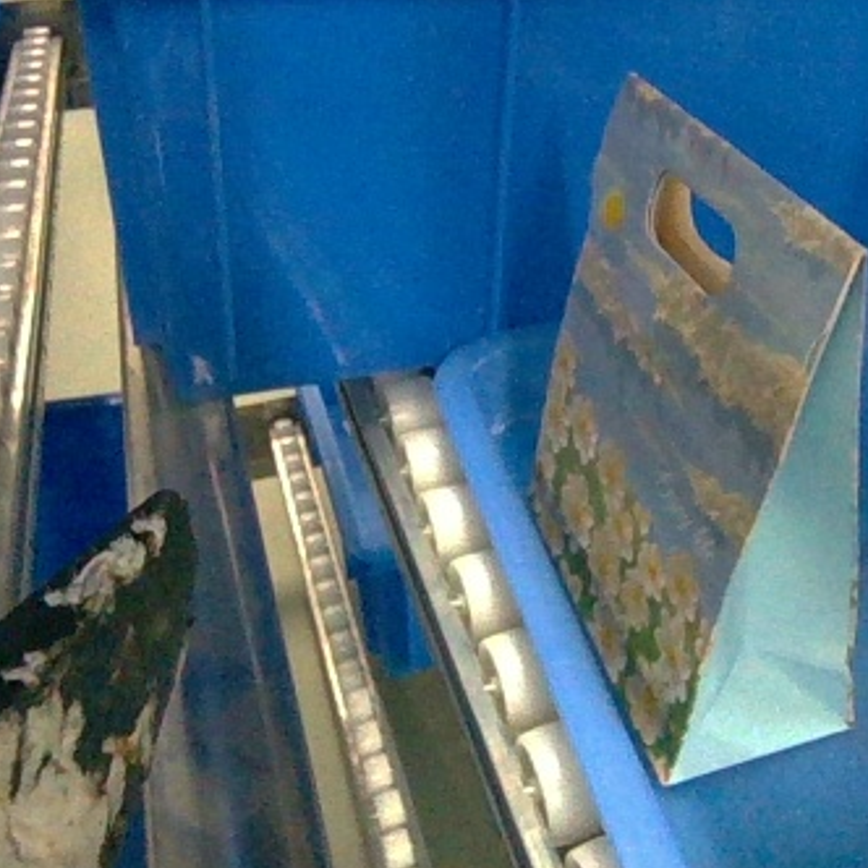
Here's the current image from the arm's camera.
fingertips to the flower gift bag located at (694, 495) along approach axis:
12 centimetres.
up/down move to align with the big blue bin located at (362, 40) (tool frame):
Down by 4 centimetres.
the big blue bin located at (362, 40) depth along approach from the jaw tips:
26 centimetres.
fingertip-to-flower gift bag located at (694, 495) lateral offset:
Right by 3 centimetres.
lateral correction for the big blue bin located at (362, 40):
Left by 7 centimetres.
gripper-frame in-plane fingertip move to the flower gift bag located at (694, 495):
Right by 3 centimetres and down by 11 centimetres.
